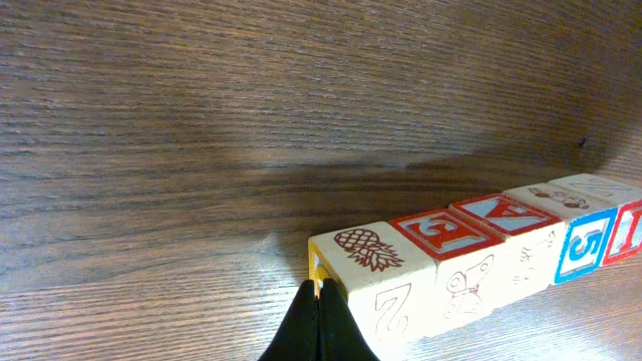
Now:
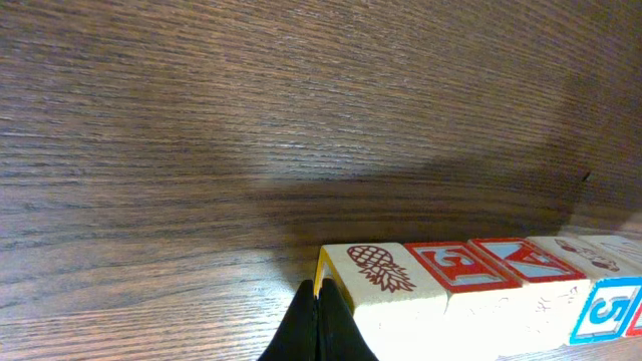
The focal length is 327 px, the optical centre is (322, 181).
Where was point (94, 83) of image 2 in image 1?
[39, 45]
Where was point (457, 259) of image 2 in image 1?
[442, 226]
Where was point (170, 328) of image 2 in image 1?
[144, 303]
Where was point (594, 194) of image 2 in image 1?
[591, 161]
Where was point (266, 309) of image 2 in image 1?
[245, 283]
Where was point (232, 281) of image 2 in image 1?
[206, 254]
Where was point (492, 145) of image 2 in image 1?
[477, 110]
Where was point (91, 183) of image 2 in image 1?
[47, 152]
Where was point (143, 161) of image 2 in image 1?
[101, 129]
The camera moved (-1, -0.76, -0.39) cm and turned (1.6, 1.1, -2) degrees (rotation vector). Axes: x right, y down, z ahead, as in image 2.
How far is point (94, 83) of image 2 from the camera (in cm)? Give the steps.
In image 1: (39, 45)
Lens distortion: small
Corrected for the turn = (39, 45) rotated by (-1.6, -1.1, 2) degrees = (36, 44)
Disparity in x = 36 - 94 = -58 px
Pixels from centre = 36 - 322 = -286 px
Depth = (focal length * move right - pixels from centre * move ahead) / disparity = (327 * (-1) - (-286) * (-0.39)) / (-58) = (-327 - 111.54) / (-58) = -438.54 / (-58) = 7.6 cm
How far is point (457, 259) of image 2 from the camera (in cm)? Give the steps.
In image 1: (442, 226)
Lens distortion: small
Corrected for the turn = (442, 226) rotated by (-1.6, -1.1, 2) degrees = (434, 239)
Disparity in x = 434 - 457 = -23 px
Pixels from centre = 434 - 322 = 112 px
Depth = (focal length * move right - pixels from centre * move ahead) / disparity = (327 * (-1) - 112 * (-0.39)) / (-23) = (-327 - (-43.68)) / (-23) = -283.32 / (-23) = 12.3 cm
